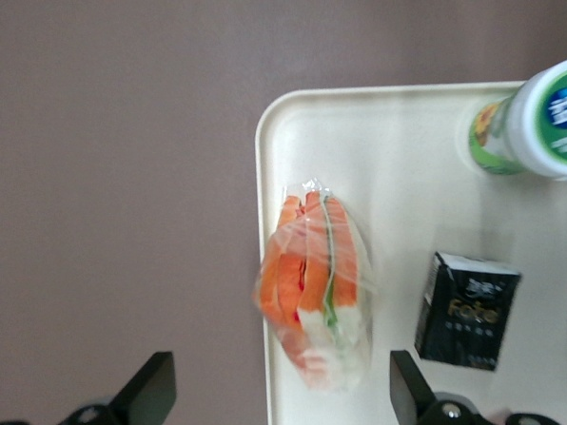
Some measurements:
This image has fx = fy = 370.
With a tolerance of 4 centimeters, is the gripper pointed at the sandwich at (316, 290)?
Yep.
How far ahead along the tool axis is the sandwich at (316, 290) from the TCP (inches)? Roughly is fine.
1 inch.
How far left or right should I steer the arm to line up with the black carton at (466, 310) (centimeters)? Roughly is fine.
Right: 11 centimeters.
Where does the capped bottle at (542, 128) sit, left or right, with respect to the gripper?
Right.
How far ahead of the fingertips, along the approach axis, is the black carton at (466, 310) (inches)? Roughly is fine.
3 inches.
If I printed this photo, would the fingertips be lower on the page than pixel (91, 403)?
Nope.
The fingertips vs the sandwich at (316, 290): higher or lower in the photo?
The fingertips are lower in the photo.
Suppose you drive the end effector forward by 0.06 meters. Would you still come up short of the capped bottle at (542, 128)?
Nope.
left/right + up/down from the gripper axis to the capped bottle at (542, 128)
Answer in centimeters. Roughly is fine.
You'd move 12 centimeters to the right and 10 centimeters up.
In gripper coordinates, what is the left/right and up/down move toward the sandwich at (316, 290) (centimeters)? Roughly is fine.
The in-plane displacement from the gripper axis to the sandwich at (316, 290) amounts to 1 centimeter to the right and 2 centimeters up.
